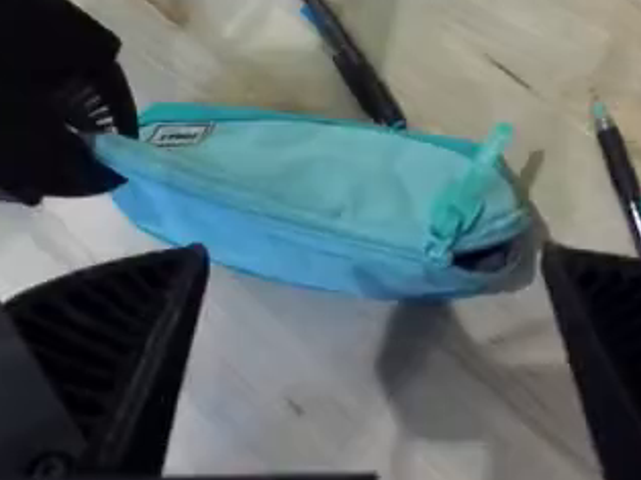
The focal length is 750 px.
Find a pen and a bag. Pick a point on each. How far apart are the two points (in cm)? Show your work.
Pen: pixel (372, 94), depth ≈ 40.1 cm
Bag: pixel (350, 207), depth ≈ 31.6 cm
Offset in the image plane ≈ 6.0 cm
Depth offset = 40.1 − 31.6 = 8.5 cm
Straight-line distance = √(offset in the image plane² + depth offset²) = √(6.0² + 8.5²) = 10.4 cm
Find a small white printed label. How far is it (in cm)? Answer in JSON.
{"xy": [190, 135], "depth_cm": 38.4}
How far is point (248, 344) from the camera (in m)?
0.413
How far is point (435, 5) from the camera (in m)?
0.405
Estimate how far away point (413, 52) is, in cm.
40.6
